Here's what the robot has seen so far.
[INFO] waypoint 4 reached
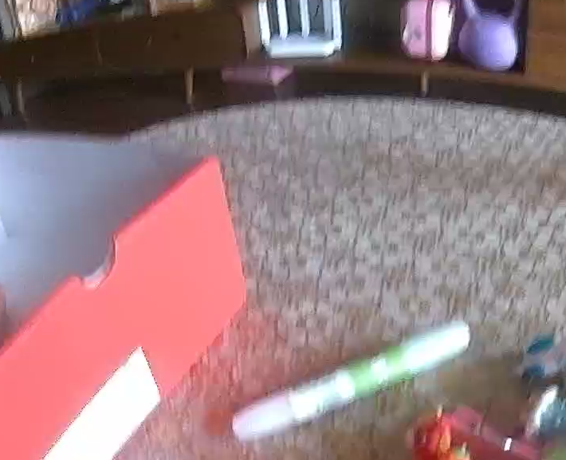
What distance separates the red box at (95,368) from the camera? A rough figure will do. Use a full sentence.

Seen from the camera, the red box at (95,368) lies at a depth of 0.28m.

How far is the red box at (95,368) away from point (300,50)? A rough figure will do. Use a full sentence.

The straight-line distance between the red box at (95,368) and point (300,50) is 1.71m.

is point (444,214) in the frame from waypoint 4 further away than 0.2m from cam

yes

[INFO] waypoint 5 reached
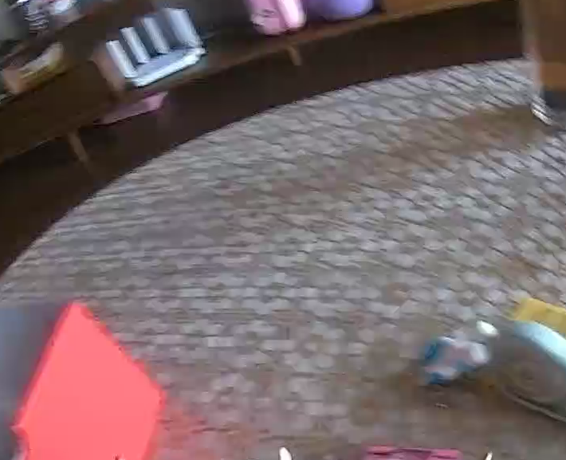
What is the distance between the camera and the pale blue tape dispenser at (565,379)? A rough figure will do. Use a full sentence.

In camera coordinates, the pale blue tape dispenser at (565,379) has a depth of 0.26m.

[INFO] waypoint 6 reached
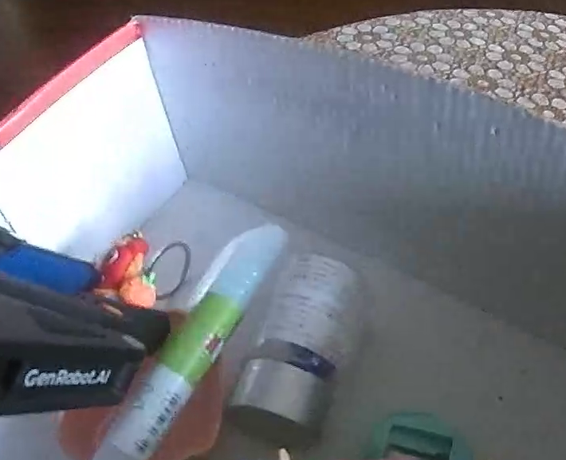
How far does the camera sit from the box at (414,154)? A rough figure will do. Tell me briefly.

Measured from the camera, the box at (414,154) is 0.22m away.

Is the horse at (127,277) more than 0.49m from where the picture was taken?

no

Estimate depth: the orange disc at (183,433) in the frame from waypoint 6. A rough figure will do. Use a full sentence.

The depth at the orange disc at (183,433) in the frame from waypoint 6 is 0.21m.

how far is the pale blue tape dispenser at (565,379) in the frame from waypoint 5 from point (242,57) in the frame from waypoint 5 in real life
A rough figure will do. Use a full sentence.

The distance separating point (242,57) in the frame from waypoint 5 and the pale blue tape dispenser at (565,379) in the frame from waypoint 5 is roughly 1.61m.

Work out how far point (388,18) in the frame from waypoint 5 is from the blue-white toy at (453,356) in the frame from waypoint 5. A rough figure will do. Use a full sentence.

Measured in 3D, the distance from point (388,18) in the frame from waypoint 5 to the blue-white toy at (453,356) in the frame from waypoint 5 is 1.47m.

